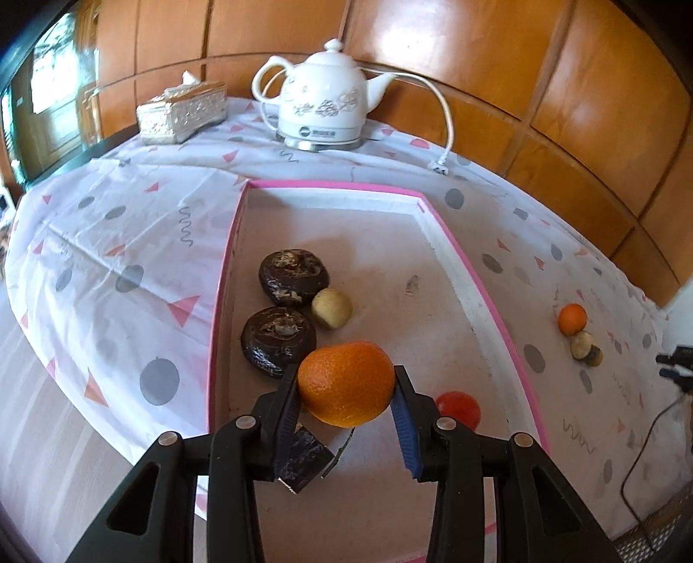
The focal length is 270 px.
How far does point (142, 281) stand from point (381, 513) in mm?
232

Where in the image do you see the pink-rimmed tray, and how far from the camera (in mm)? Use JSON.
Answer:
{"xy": [485, 299], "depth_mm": 184}

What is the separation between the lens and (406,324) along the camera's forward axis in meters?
0.188

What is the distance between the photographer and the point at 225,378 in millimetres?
133

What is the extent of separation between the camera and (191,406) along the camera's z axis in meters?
0.128

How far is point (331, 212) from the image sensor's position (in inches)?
10.09

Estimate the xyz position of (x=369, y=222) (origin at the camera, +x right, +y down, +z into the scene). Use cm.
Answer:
(2.5, -7.9, 25.7)

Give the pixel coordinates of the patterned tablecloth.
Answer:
(113, 243)

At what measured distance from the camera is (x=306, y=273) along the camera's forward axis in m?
0.169

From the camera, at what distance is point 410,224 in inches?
10.58

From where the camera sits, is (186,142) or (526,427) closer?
(526,427)

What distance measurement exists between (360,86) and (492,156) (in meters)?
0.289

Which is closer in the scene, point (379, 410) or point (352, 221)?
point (379, 410)

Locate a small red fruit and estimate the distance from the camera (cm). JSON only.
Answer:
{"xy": [459, 409], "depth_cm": 13.2}

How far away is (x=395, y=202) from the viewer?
26.7 centimetres

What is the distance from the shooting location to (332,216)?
0.252m

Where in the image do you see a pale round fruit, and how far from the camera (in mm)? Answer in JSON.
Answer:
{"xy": [331, 309], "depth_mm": 159}

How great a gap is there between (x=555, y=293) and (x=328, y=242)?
0.308 m

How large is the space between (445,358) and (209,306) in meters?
0.169

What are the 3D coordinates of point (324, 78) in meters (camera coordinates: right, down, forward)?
(-0.029, -0.326, 0.286)

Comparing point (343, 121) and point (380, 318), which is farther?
point (343, 121)
